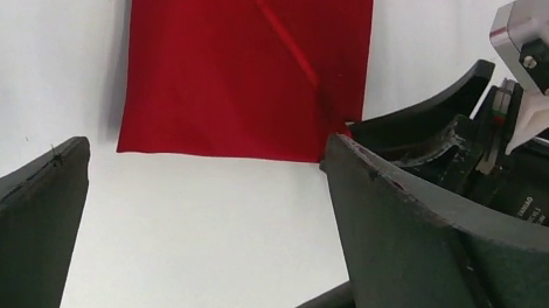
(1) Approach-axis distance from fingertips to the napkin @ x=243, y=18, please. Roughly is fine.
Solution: 16 cm
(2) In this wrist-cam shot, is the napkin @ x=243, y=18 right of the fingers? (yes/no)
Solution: yes
